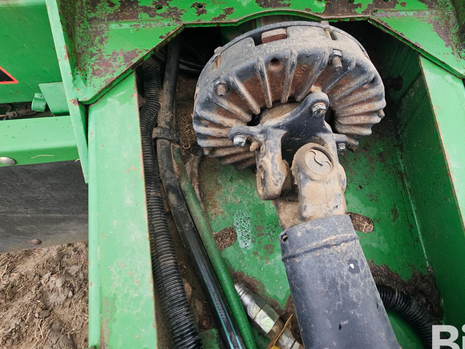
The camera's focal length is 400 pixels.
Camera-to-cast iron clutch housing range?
approx. 47.9 cm
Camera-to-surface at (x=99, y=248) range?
approx. 47.4 cm
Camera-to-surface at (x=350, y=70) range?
approx. 49.2 cm
